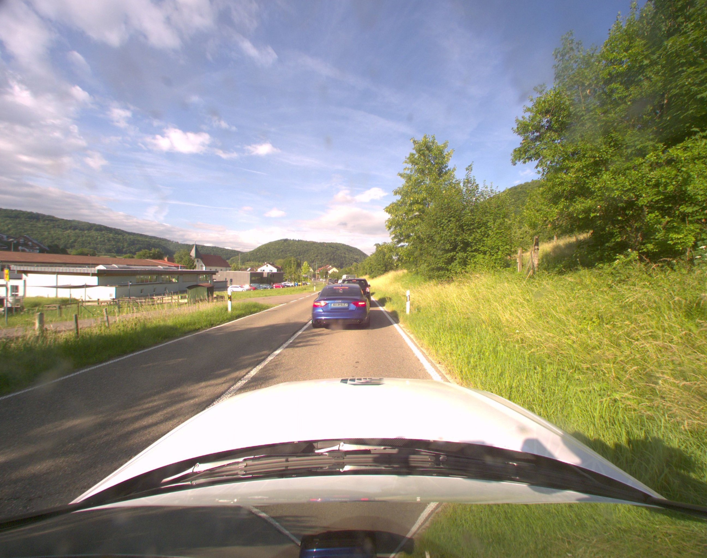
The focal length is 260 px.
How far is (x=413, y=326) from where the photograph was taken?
7.77 metres

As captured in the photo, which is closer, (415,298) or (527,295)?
(527,295)

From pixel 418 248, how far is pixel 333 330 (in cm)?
1813

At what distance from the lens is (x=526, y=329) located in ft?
17.7

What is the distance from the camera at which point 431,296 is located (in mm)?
12055

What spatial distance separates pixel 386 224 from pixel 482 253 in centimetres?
1121

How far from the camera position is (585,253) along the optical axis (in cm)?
789

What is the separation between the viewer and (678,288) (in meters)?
4.37

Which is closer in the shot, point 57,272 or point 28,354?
point 28,354

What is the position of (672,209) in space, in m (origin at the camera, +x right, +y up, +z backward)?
(7.30, 1.56, -6.15)

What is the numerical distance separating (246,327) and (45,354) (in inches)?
169

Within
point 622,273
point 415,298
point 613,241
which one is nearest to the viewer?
point 622,273

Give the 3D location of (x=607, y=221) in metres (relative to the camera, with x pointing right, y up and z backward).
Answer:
(7.50, 1.67, -7.97)

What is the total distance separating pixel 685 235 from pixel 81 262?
8452cm

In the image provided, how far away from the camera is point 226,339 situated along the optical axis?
6.73 m

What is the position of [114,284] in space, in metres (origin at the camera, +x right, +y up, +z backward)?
(-42.11, -1.20, -45.66)

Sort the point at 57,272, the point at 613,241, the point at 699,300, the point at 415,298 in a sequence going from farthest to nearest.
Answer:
the point at 57,272 → the point at 415,298 → the point at 613,241 → the point at 699,300

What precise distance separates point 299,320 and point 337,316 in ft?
9.53

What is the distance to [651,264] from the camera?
5888mm

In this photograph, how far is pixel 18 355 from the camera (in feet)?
14.6

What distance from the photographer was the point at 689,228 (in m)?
5.61

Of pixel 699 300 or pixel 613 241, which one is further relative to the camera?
pixel 613 241

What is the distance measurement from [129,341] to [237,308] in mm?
6177
